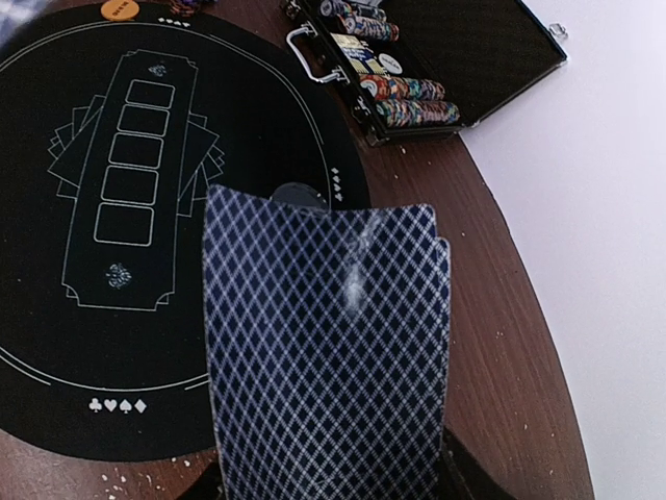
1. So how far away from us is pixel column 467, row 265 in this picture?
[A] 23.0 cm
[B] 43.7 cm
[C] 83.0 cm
B
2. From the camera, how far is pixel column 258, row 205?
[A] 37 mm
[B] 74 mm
B
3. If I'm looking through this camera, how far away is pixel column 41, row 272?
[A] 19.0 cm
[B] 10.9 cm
A
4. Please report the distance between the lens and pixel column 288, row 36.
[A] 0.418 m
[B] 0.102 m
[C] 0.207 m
A
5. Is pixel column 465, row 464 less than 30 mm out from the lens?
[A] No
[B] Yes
A
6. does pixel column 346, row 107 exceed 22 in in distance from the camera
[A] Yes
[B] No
B
